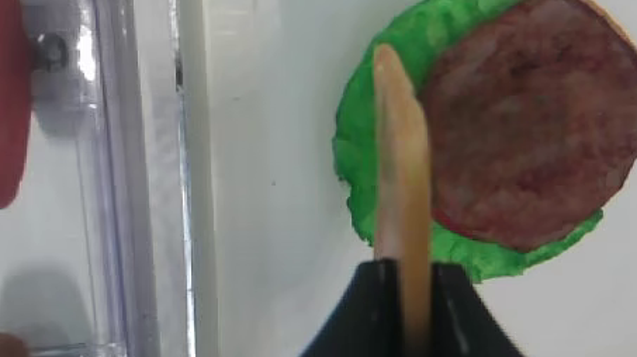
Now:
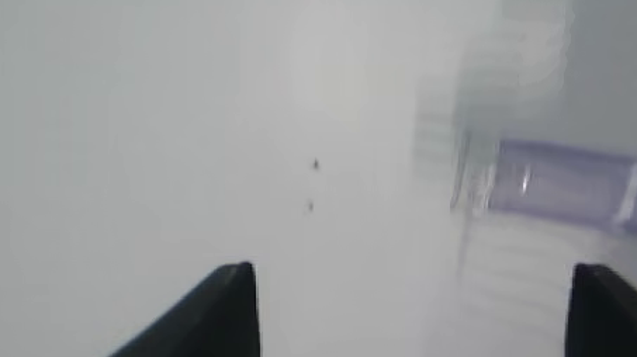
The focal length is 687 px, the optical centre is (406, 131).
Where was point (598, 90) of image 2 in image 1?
out of view
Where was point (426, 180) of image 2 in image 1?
out of view
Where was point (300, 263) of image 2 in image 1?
out of view
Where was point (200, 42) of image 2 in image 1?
out of view
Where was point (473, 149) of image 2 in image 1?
out of view
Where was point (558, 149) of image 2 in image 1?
out of view
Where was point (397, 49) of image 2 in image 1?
out of view
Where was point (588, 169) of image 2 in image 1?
out of view
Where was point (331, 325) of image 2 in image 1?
out of view
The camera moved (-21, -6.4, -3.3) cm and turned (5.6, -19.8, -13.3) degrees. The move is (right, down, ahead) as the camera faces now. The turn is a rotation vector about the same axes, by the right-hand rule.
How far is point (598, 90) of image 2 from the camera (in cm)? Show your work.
Match in image 1: out of view, so can't triangulate
Estimated depth ≈ 29.3 cm
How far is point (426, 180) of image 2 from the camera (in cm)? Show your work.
Match in image 1: out of view, so can't triangulate
Estimated depth ≈ 30.6 cm
